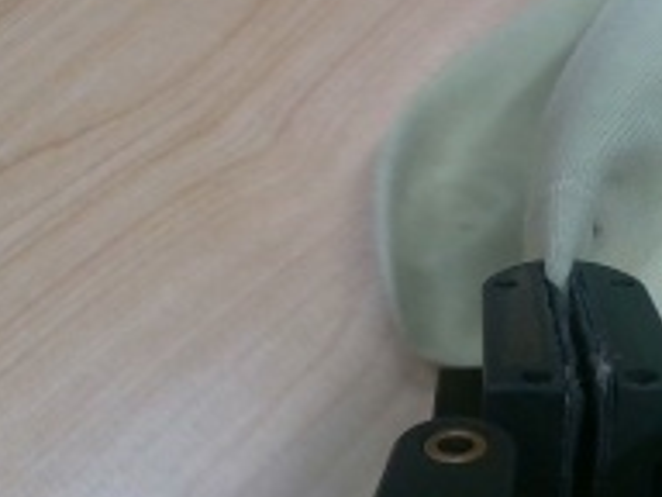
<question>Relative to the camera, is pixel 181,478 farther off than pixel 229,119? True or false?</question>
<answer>False.</answer>
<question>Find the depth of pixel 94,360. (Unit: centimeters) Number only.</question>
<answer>18.7</answer>
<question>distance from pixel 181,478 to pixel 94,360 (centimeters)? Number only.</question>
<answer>3.6</answer>
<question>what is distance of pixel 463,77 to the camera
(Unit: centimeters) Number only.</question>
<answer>19.9</answer>
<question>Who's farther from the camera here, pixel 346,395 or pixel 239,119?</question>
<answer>pixel 239,119</answer>
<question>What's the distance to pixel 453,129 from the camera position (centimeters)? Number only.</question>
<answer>19.3</answer>
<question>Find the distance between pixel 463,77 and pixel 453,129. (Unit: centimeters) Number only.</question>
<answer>1.6</answer>
